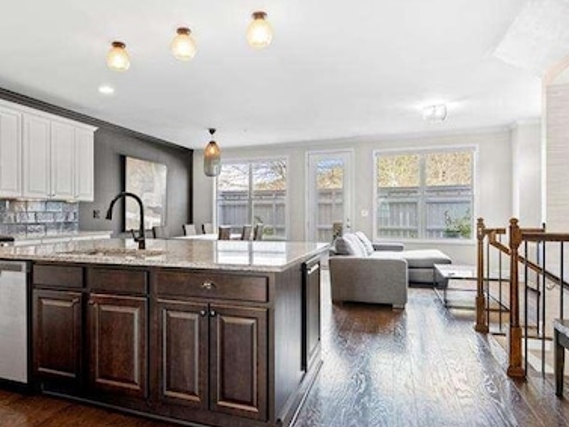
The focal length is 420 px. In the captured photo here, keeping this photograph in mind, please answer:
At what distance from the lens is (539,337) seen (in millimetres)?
3696

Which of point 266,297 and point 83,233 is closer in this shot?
point 266,297

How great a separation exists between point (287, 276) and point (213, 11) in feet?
6.24

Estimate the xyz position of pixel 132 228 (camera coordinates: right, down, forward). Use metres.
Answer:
(-2.57, 0.25, 6.84)

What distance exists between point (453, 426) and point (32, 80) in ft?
15.6

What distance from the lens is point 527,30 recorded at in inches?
133

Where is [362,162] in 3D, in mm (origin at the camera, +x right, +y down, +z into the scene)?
(1451, -994, 8287)

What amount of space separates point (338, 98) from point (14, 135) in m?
3.87

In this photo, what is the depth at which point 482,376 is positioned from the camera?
3113 millimetres

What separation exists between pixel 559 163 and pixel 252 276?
3583mm

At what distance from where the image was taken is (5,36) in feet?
10.2

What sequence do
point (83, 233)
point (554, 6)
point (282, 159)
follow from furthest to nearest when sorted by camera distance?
point (282, 159) → point (83, 233) → point (554, 6)

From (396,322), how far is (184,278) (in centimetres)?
296

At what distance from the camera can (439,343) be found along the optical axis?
3.85m

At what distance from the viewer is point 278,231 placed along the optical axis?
8.96m

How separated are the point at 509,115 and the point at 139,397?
253 inches

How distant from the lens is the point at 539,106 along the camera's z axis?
6.16 metres

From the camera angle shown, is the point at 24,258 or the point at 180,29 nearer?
the point at 24,258

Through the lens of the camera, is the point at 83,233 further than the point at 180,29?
Yes

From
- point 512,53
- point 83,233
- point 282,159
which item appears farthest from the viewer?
point 282,159

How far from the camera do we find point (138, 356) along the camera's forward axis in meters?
2.29

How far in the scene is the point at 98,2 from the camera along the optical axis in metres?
2.67

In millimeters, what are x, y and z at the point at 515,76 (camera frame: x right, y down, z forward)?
(2389, -1452, 4697)
